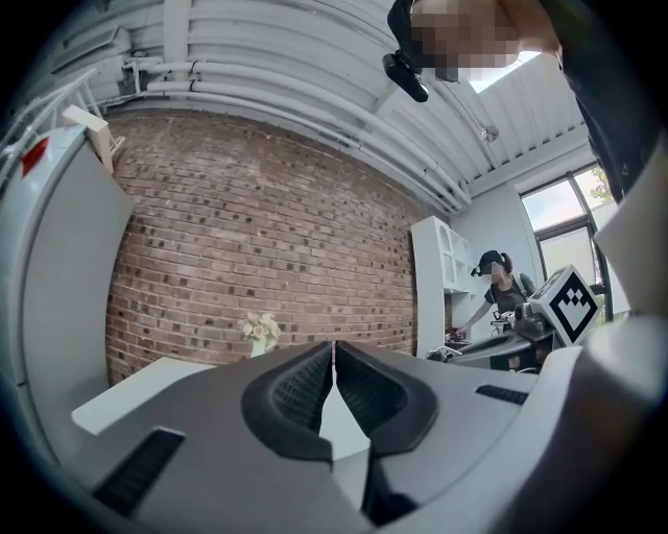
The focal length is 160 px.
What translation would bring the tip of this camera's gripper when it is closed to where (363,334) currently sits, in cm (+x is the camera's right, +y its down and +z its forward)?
(20.9, 45.0, 97.2)

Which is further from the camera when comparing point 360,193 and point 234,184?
point 360,193

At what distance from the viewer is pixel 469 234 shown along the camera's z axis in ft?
6.556

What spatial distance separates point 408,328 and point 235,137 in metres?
2.199

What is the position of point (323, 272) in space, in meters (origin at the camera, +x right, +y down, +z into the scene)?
(-0.071, 0.050, 1.037)

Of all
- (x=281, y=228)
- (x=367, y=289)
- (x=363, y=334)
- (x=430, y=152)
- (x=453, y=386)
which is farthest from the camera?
(x=430, y=152)

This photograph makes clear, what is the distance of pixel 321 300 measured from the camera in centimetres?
99.1

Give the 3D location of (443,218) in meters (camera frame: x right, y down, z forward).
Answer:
(1.798, -0.770, 2.249)

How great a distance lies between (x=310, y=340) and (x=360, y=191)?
1.323 meters

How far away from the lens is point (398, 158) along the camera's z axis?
1413mm

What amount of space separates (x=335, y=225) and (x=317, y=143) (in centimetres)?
91.4

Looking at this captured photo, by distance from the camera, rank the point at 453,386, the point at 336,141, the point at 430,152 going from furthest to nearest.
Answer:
the point at 430,152 → the point at 336,141 → the point at 453,386

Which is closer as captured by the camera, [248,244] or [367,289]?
[248,244]

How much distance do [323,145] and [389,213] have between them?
3.144 ft

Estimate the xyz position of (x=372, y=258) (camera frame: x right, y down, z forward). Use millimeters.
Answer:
(313, -58, 1272)

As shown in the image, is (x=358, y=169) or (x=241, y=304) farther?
(x=358, y=169)

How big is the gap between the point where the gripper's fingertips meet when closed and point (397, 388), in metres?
0.062

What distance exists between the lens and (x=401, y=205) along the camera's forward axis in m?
1.680

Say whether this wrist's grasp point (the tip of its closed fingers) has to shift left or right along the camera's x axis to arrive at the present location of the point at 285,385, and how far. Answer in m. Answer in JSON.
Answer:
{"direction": "left", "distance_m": 0.028}

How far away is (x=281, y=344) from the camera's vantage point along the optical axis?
81.4cm

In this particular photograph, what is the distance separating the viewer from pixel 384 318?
1.201 m

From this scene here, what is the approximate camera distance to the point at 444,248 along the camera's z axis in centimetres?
131.4

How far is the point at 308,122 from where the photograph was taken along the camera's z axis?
3.552 feet

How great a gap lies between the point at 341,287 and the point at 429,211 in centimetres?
189.6

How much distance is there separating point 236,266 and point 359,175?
1380 millimetres

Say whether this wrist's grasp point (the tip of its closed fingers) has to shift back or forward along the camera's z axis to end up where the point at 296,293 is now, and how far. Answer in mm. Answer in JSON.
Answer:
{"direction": "forward", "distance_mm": 815}

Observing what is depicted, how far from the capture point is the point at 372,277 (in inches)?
48.27
